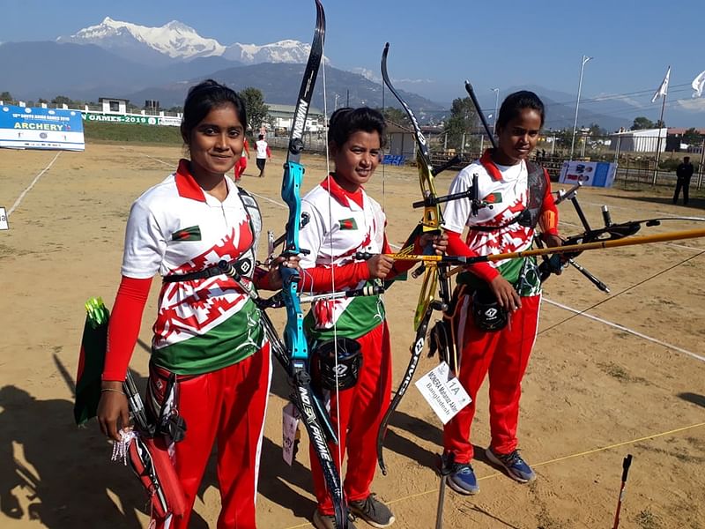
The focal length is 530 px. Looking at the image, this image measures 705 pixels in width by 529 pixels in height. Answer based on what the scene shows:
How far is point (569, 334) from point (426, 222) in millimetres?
3831

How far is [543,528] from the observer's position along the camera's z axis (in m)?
2.78

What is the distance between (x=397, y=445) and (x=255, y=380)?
1794 millimetres

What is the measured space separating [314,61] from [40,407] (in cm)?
330

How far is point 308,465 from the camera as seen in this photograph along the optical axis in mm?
3381

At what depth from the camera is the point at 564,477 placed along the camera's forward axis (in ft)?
10.6

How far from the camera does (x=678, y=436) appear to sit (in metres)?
3.72

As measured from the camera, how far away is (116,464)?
3.27m

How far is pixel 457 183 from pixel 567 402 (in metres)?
2.42

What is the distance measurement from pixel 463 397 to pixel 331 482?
2.20 feet

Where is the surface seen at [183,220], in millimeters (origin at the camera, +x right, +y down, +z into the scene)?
(-587, -152, 1828)

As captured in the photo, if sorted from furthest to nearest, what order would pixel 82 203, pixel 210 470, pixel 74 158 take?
pixel 74 158 → pixel 82 203 → pixel 210 470

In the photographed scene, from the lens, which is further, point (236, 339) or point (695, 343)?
point (695, 343)

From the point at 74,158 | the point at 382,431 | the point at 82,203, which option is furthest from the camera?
the point at 74,158

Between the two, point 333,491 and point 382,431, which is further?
point 382,431

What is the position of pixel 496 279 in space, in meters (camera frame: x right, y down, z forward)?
(0.74, 0.07, 2.70)

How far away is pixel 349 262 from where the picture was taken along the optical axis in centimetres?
242

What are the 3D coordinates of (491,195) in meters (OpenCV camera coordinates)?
(0.73, -0.36, 2.77)

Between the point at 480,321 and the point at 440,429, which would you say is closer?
the point at 480,321

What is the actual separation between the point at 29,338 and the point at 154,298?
1.55 meters

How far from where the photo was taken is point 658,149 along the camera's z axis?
21.2 metres

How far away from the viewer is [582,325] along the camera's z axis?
5.93 metres

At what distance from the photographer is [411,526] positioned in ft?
9.14
